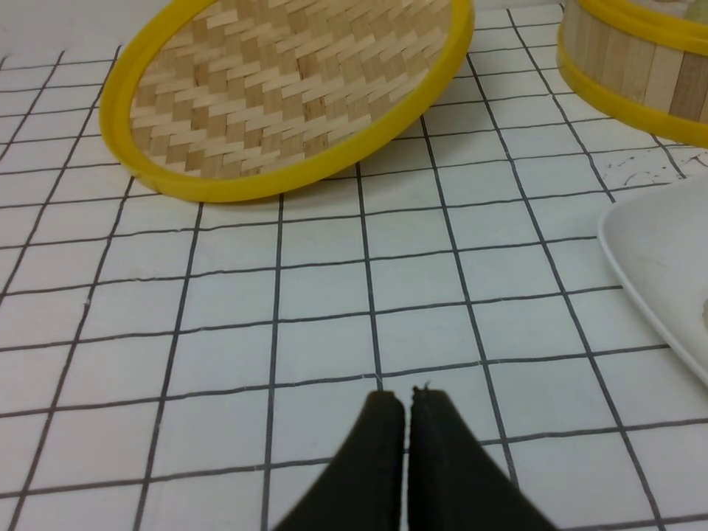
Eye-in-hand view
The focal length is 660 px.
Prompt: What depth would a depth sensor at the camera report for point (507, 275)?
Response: Around 327 mm

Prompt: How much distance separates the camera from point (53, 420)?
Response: Around 283 mm

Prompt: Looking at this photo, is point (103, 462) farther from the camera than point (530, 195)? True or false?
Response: False

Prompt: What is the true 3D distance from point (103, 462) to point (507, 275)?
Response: Around 197 mm

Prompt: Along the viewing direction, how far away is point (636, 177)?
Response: Around 378 mm

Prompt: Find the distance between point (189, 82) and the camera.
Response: Around 447 mm

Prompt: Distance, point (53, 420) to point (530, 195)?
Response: Around 263 mm

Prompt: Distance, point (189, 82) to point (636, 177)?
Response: Around 288 mm

